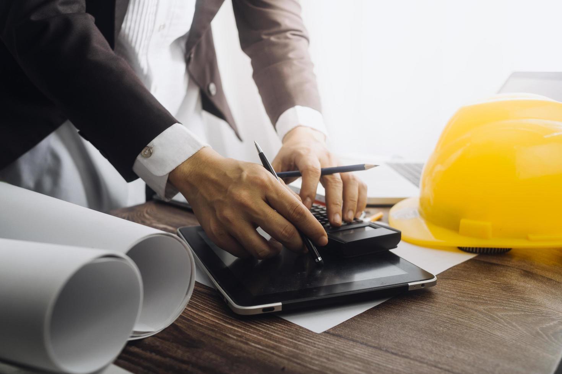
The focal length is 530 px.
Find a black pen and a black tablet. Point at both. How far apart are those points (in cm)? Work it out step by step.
Black pen: pixel (303, 236), depth: about 50.6 cm
Black tablet: pixel (301, 278), depth: about 47.1 cm
Offset in the image plane: about 3.3 cm
Depth offset = 50.6 - 47.1 = 3.5 cm
Straight-line distance = sqrt(offset in the image plane^2 + depth offset^2) = sqrt(3.3^2 + 3.5^2) = 4.8 cm
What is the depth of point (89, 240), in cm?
38.1
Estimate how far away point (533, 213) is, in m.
0.563
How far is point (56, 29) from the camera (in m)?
0.551
